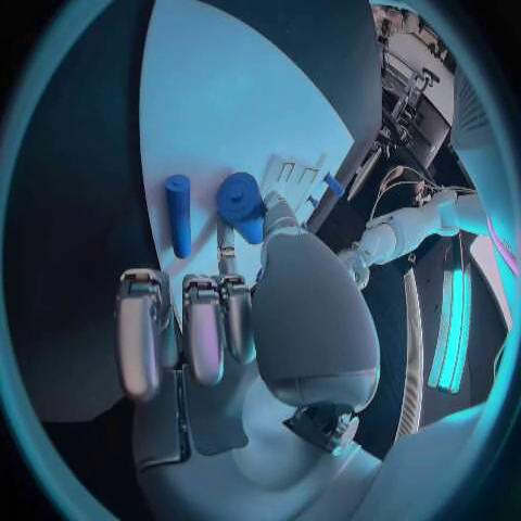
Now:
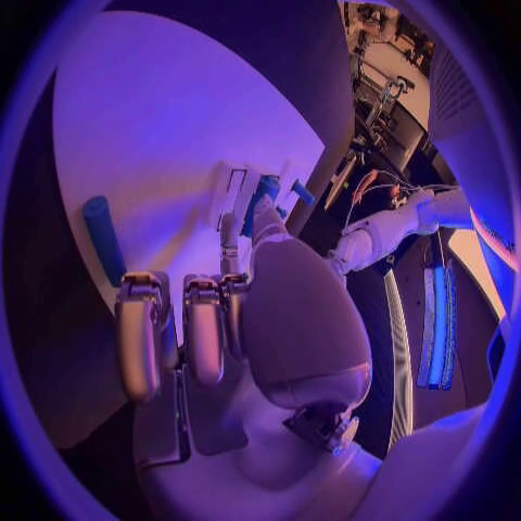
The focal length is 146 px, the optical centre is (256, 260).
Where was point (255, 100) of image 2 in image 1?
[304, 103]
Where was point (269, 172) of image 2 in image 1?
[310, 165]
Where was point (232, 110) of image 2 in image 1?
[287, 111]
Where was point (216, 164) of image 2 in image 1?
[270, 156]
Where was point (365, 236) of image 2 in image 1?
[389, 231]
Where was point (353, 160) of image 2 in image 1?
[378, 151]
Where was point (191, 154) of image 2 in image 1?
[253, 147]
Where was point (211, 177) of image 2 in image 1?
[265, 167]
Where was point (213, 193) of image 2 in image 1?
[264, 182]
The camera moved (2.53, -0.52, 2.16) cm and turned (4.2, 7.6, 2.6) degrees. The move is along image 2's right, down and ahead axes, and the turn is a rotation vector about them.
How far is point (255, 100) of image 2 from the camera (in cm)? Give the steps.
In image 1: (304, 103)
Lens distortion: too large to triangulate
Depth: about 9.1 cm
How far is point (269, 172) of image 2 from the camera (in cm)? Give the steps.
In image 1: (310, 165)
Lens distortion: too large to triangulate
Depth: about 14.3 cm
